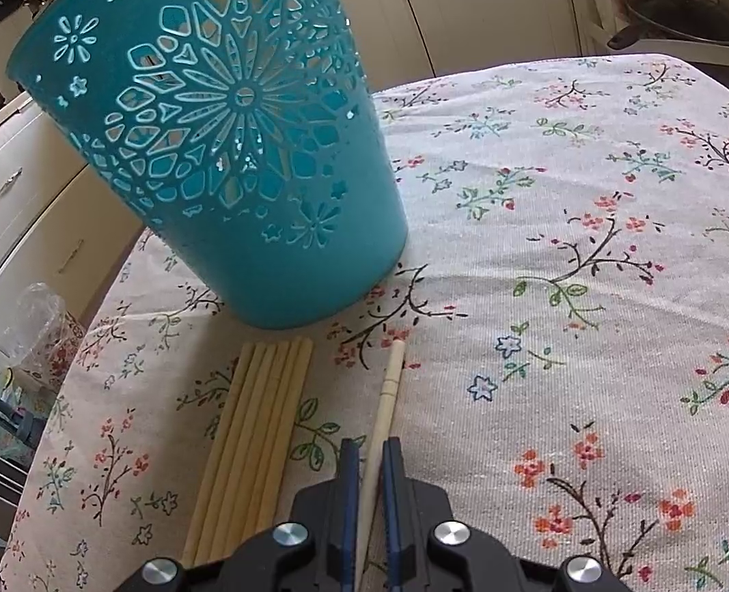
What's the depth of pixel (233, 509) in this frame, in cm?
13.0cm

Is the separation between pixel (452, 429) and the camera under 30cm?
yes

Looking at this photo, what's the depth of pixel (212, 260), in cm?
15.9cm

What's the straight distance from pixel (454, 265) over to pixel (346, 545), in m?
0.128m

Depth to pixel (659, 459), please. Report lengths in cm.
9.3cm

